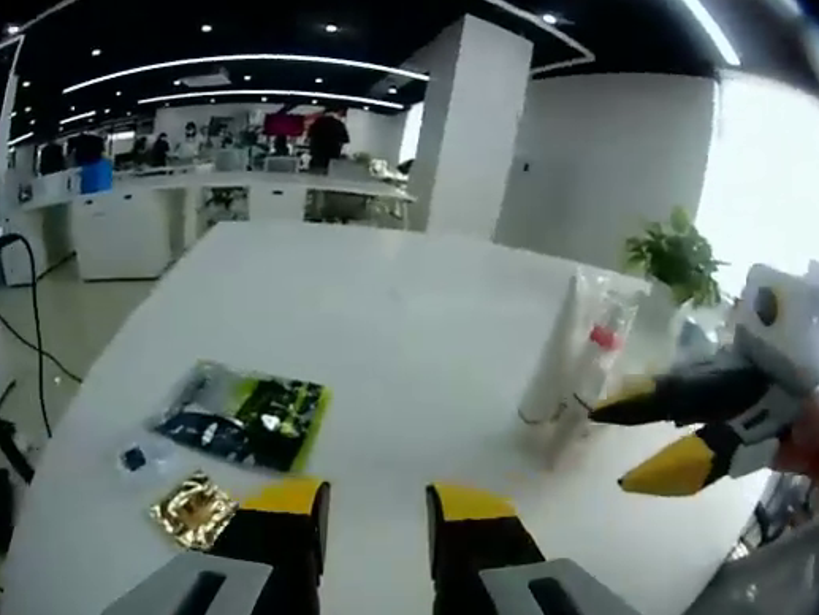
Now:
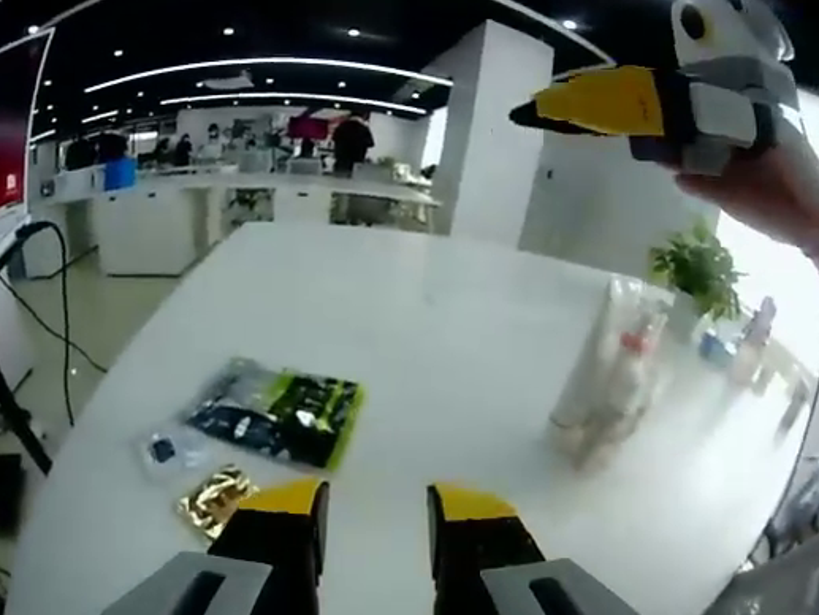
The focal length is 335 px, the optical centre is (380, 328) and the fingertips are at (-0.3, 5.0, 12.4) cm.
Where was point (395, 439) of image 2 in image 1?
[361, 441]
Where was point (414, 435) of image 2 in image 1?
[379, 435]
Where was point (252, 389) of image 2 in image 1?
[219, 393]
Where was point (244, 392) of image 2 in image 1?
[211, 397]
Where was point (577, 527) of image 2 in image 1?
[551, 520]
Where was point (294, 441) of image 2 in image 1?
[259, 446]
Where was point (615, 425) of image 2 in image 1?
[586, 419]
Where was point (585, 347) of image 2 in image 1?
[551, 343]
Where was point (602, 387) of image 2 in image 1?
[572, 382]
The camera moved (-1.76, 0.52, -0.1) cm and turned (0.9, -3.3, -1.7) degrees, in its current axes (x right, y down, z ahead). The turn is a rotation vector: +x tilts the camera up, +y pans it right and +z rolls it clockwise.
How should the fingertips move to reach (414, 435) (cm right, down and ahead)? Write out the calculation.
Same point in image 1: (379, 435)
Lens distortion: small
With the camera's turn undone = (379, 435) rotated by (-0.9, 3.3, 1.7) degrees = (395, 441)
Disparity in x = 395 - 414 = -19 px
Pixels from centre = 395 - 380 = 15 px
Depth = (focal length × move right - pixels from centre × move ahead) / disparity = (335 × (-1.76) - 15 × (-0.1)) / (-19) = (-589.6 - (-1.5)) / (-19) = -588.1 / (-19) = 31.0 cm
Right of the camera ≈ 3.2 cm
Down from the camera ≈ 10.2 cm
From the fingertips = (right, down, depth) - fingertips = (3.2, 10.2, 31.0) - (-0.3, 5.0, 12.4) = (3.5, 5.2, 18.6) cm
Would the fingertips close on that exact spot? no
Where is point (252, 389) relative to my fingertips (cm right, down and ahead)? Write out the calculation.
Same point in image 1: (219, 393)
Lens distortion: too large to triangulate
Depth ≈ 32.2 cm
Right of the camera ≈ -13.1 cm
Down from the camera ≈ 6.2 cm
From the fingertips = (right, down, depth) - fingertips = (-13.1, 6.2, 32.2) - (-0.3, 5.0, 12.4) = (-12.8, 1.2, 19.8) cm
Would the fingertips close on that exact spot? no
